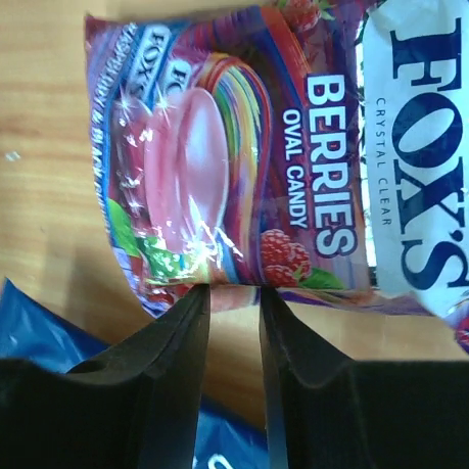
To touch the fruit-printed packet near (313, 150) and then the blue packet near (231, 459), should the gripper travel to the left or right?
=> Left.
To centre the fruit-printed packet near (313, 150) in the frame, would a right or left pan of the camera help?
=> Right.
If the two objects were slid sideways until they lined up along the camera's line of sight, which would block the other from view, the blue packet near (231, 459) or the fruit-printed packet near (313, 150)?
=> The fruit-printed packet.
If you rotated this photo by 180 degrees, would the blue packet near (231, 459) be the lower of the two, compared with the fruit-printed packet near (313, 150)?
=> No.
